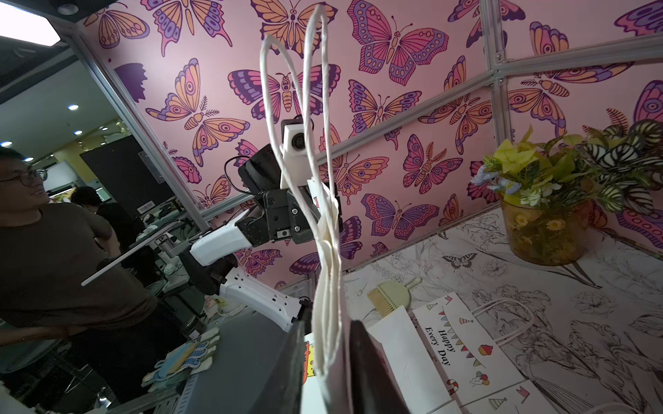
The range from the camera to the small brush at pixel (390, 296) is 67.9 cm.
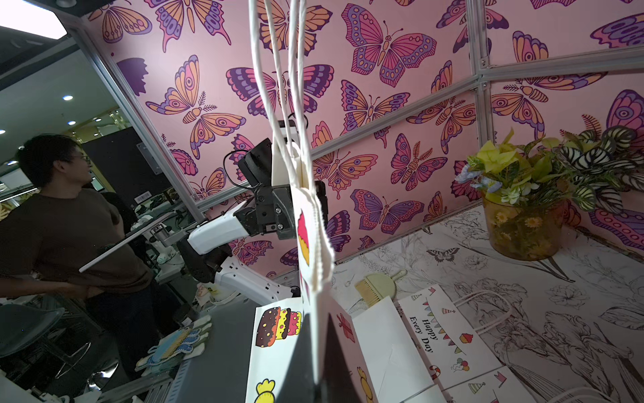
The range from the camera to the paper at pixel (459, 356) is 47.0 cm.
